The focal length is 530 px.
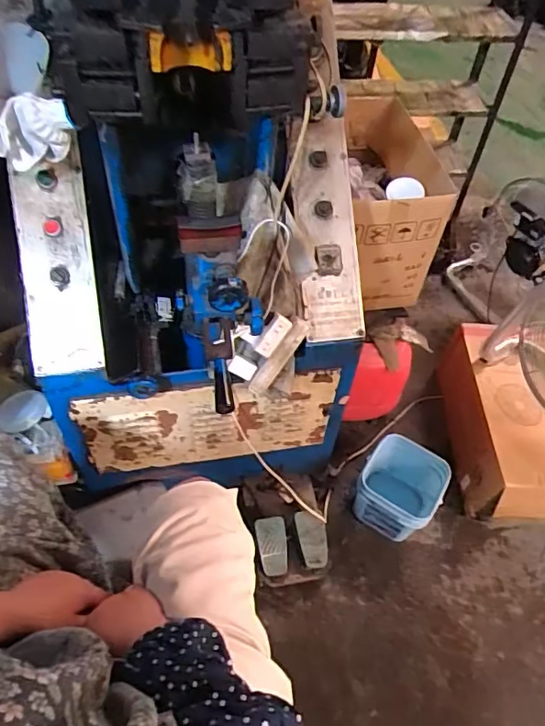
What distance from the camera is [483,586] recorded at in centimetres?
142.4

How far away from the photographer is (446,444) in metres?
1.675

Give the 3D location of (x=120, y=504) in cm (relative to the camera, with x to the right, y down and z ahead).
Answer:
(-37.0, 34.5, 129.1)

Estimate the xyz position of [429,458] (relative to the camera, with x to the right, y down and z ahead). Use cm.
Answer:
(43.2, 26.3, 145.1)

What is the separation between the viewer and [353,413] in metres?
1.687

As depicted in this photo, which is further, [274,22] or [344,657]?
[344,657]

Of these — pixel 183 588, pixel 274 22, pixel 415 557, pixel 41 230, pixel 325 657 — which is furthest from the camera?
pixel 415 557

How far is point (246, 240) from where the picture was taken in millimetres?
1001

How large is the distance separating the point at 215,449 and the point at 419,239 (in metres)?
0.745

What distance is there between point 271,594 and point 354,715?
1.085ft

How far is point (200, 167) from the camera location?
31.30 inches

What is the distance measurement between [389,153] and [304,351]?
842mm

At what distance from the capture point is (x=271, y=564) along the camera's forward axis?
1341 millimetres

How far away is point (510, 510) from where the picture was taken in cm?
140.8

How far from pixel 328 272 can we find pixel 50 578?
73.9 cm

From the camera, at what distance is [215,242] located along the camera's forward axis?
70.8 cm

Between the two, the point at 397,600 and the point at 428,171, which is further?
the point at 428,171

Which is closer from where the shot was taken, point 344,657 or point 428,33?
point 344,657

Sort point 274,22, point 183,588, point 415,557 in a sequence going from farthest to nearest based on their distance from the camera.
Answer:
point 415,557 → point 274,22 → point 183,588

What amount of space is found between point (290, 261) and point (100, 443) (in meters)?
0.581

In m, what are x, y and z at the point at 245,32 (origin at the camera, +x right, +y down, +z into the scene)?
(-0.039, -0.473, 0.767)

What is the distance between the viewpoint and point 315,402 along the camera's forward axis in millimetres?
1212

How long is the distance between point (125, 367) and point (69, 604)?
518 millimetres
